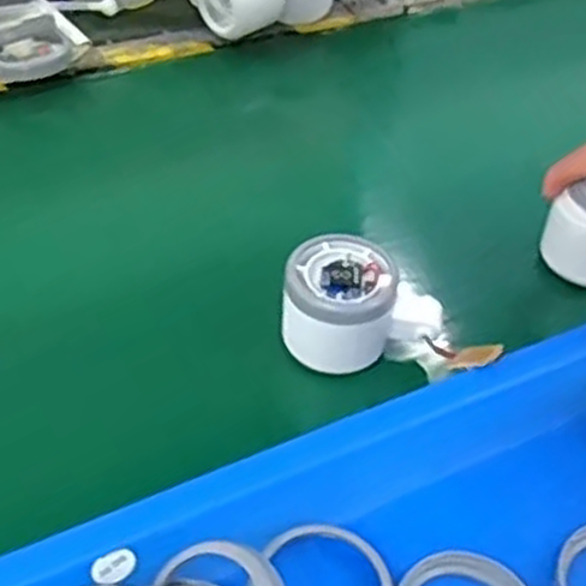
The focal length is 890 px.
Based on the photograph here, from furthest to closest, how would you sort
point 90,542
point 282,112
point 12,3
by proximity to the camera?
1. point 282,112
2. point 12,3
3. point 90,542

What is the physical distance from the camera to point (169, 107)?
709mm

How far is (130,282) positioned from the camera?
2.487 feet

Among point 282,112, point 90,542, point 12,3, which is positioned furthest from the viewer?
point 282,112

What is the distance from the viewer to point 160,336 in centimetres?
77.2

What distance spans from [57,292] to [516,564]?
1.572 feet

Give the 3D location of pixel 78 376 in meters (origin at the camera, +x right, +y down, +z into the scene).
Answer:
(-0.183, 0.071, 0.767)

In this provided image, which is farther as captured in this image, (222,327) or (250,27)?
(222,327)

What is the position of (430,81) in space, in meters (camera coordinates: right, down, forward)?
(0.127, -0.196, 0.815)

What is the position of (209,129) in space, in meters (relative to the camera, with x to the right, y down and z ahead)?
(-0.068, -0.134, 0.723)

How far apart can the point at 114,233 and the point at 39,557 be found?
1.377ft

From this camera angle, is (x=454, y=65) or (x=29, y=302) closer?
(x=29, y=302)

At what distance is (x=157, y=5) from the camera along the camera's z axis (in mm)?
745

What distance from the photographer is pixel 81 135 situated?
70.7cm

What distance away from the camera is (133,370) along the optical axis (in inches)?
30.51

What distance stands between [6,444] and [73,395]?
0.067 m

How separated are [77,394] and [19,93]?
0.847 ft

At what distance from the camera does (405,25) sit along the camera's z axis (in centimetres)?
78.9

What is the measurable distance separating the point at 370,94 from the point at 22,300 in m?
0.352

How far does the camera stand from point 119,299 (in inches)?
29.98

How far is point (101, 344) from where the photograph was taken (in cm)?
76.6

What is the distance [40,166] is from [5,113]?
52 millimetres

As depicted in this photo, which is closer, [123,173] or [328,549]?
[328,549]
